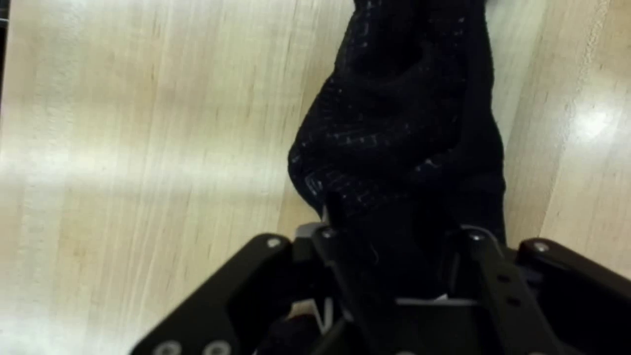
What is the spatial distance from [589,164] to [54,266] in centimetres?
30.5

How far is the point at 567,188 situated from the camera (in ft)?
0.584

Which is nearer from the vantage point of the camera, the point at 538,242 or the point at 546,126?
the point at 538,242

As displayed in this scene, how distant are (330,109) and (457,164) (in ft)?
0.201

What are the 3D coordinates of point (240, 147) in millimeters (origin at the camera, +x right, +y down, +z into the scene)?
(-41, -17, 198)

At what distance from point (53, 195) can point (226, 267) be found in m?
0.174

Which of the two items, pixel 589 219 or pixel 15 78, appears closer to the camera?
pixel 589 219

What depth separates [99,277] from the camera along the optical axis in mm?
221

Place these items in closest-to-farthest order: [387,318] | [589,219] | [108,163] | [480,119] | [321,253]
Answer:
[387,318]
[321,253]
[480,119]
[589,219]
[108,163]

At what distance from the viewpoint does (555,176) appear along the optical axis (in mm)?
178

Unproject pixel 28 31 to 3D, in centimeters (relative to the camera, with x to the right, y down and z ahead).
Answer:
(-16.6, -8.4, 20.9)

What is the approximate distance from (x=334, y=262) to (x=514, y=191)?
0.126m

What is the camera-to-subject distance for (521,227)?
18.3cm

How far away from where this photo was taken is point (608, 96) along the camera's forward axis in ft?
0.562

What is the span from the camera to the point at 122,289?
0.720 ft

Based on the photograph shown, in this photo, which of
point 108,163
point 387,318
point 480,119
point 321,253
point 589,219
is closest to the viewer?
point 387,318

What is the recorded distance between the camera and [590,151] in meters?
0.175

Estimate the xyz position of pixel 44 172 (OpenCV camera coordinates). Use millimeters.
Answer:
(-163, -3, 217)

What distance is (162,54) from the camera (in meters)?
0.199

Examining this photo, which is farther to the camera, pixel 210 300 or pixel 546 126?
pixel 546 126

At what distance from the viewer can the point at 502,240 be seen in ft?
0.534

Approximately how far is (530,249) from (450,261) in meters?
0.026

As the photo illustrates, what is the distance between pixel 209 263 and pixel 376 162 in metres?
0.117
